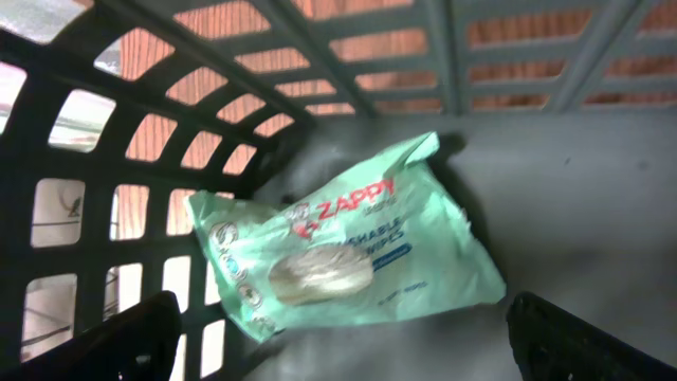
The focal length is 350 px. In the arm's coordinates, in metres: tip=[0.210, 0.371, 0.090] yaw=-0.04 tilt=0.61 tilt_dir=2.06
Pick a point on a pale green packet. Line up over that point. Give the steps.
Pale green packet: at (384, 210)
Going straight down, the gripper lands at: (374, 283)
Error right in the image ≈ 0.006 m
Error up in the image ≈ 0.029 m
Image right, in the arm's axes = (cos(yaw), sin(yaw)) = (cos(-0.04), sin(-0.04)) = (0.999, -0.040)
Image up, in the arm's axes = (-sin(yaw), cos(yaw)) = (0.040, 0.999)
Move = error right * image right + error up * image up = 0.006 * (0.999, -0.040) + 0.029 * (0.040, 0.999) = (0.007, 0.029) m
New position = tip + move = (0.210, 0.371) + (0.007, 0.029) = (0.217, 0.400) m
Length of the move = sqrt(0.007^2 + 0.029^2) = 0.030 m
Lined up already (within 0.02 m)? 0.030 >= 0.02, so no
